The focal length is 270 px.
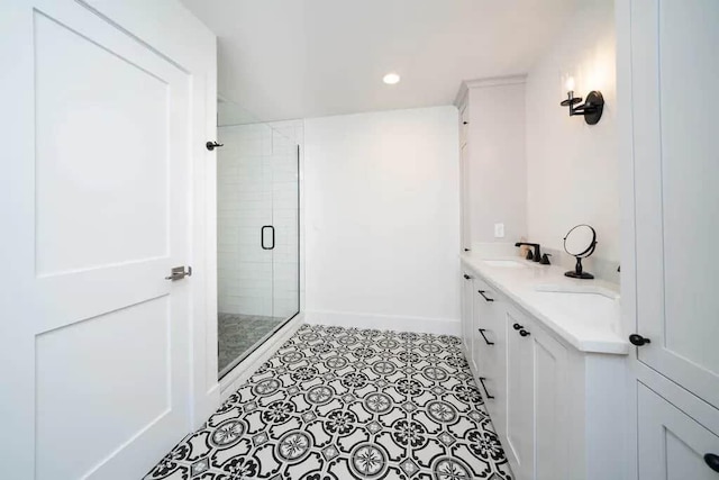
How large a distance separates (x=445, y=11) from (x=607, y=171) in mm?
1286

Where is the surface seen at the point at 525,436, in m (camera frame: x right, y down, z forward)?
(0.67, 0.79, 1.07)

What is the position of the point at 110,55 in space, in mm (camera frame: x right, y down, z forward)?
(-1075, -796, 1152)

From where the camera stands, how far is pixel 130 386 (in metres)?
1.24

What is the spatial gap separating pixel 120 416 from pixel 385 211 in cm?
257

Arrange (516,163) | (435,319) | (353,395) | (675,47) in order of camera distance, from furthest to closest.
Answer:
(435,319)
(516,163)
(353,395)
(675,47)

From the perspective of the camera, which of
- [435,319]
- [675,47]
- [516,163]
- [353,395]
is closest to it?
[675,47]

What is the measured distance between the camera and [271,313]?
118 inches

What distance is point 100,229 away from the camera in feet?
3.71

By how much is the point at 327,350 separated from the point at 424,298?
119 cm

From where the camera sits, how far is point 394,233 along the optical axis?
3.05m

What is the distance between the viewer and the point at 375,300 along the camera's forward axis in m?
3.11

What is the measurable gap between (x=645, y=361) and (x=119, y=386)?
6.19ft

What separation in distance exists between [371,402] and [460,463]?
618 millimetres

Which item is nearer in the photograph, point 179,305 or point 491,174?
point 179,305

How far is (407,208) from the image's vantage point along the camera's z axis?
3016mm

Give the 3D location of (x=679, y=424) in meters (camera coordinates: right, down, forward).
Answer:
(0.67, 0.39, 0.56)

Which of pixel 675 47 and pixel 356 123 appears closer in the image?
pixel 675 47

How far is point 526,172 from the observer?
232 cm

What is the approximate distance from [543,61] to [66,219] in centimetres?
298

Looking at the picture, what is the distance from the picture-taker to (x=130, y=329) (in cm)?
125

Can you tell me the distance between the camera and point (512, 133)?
233 centimetres

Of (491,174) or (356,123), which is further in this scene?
(356,123)
